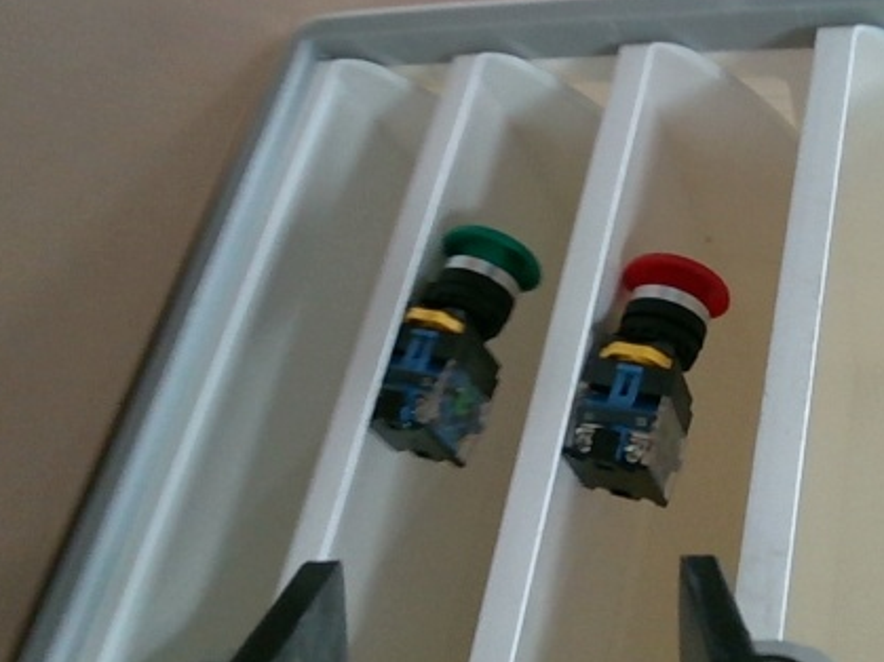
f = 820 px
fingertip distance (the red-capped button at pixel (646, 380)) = 9.8 cm
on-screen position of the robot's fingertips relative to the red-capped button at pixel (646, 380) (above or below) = below
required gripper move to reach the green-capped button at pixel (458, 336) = left by 2.4 cm, up by 3.8 cm and forward by 9.8 cm
